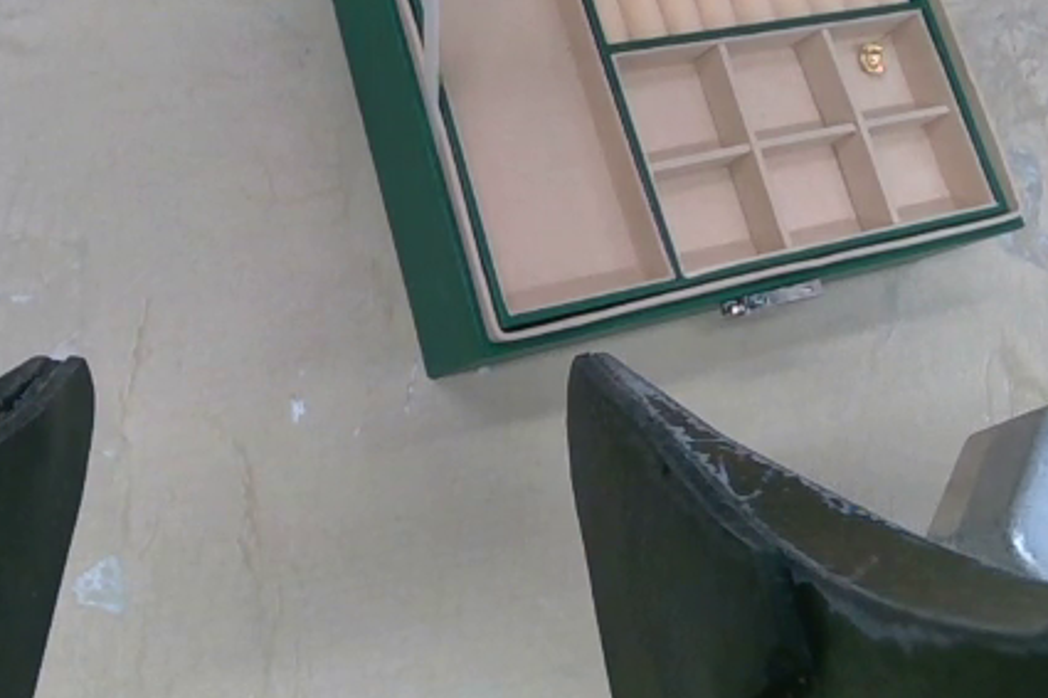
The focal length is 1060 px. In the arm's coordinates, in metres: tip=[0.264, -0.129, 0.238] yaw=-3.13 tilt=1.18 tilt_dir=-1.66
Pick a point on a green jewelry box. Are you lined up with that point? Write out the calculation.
Green jewelry box: at (701, 139)
Going straight down, the gripper lands at: (191, 490)
Error right in the image: about 0.175 m
Error up in the image: about 0.126 m
Image right, in the arm's axes = (cos(yaw), sin(yaw)) = (cos(-3.13), sin(-3.13)) = (-1.000, -0.012)
Image up, in the arm's axes = (-sin(yaw), cos(yaw)) = (0.012, -1.000)
Move = error right * image right + error up * image up = 0.175 * (-1.000, -0.012) + 0.126 * (0.012, -1.000) = (-0.173, -0.128) m
New position = tip + move = (0.264, -0.129) + (-0.173, -0.128) = (0.091, -0.257) m
Distance to move = sqrt((-0.173)^2 + (-0.128)^2) = 0.215 m
Lined up (within 0.02 m)? 0.215 >= 0.02, so no
